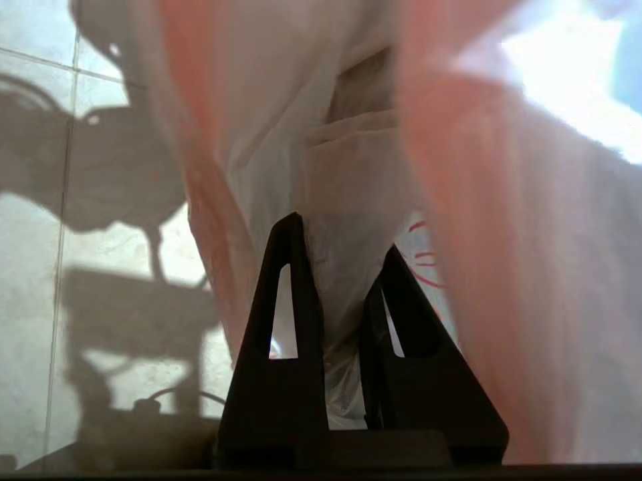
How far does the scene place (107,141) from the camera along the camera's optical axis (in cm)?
33.8

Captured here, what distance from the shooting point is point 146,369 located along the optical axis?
0.43 metres

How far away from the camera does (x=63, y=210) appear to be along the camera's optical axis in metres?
0.35

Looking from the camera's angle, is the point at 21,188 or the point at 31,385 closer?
the point at 21,188

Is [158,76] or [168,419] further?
[168,419]

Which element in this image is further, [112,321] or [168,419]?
[168,419]

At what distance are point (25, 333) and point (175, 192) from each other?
20.3 centimetres

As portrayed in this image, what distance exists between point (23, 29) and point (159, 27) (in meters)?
0.10

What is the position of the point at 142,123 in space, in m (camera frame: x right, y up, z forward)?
(-0.144, 0.094, 0.339)

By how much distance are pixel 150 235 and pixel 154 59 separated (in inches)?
5.78

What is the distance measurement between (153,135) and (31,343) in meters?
0.24

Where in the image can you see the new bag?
(354,166)

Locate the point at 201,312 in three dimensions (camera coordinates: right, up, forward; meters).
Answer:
(-0.119, -0.071, 0.420)

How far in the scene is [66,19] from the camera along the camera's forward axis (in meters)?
0.30

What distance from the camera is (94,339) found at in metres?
0.41

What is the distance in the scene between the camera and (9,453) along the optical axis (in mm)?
438

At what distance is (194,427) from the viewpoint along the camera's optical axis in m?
0.48

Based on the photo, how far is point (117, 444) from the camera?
1.522ft
